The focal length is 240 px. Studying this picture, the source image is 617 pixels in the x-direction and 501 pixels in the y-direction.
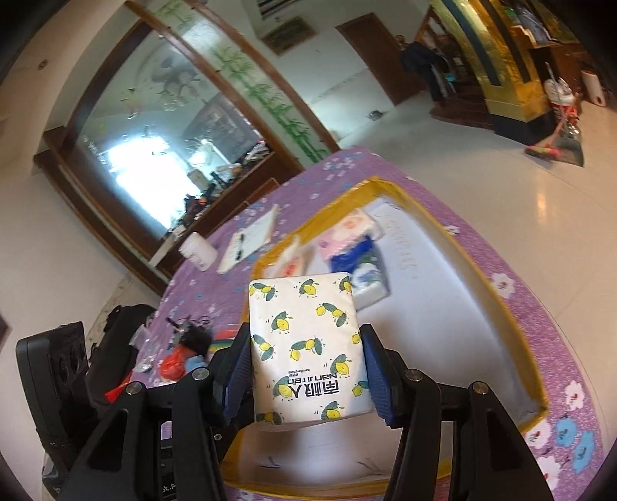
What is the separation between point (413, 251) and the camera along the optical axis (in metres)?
0.22

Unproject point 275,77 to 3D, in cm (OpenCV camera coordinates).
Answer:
(-16.0, -105.8, 101.1)

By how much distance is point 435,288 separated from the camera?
176mm

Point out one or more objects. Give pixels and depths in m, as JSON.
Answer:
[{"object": "white tissue pack", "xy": [307, 347], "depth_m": 0.102}]

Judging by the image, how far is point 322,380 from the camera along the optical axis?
0.10 m

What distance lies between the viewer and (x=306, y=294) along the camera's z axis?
115 millimetres

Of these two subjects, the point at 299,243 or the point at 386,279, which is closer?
the point at 386,279

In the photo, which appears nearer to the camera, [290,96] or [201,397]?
[201,397]

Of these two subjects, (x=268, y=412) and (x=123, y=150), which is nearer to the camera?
(x=268, y=412)

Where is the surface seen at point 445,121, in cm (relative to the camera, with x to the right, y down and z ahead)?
(165.3, -168.8, 202.9)

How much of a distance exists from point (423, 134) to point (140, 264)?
313.8cm

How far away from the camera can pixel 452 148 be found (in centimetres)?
162.4

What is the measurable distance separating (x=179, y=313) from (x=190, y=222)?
3.225 feet

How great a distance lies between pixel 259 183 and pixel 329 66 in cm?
383.0

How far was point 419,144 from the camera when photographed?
80.64 inches

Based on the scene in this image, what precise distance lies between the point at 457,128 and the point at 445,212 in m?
2.51

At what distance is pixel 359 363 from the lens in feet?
0.33

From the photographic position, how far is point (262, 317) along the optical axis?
0.361ft
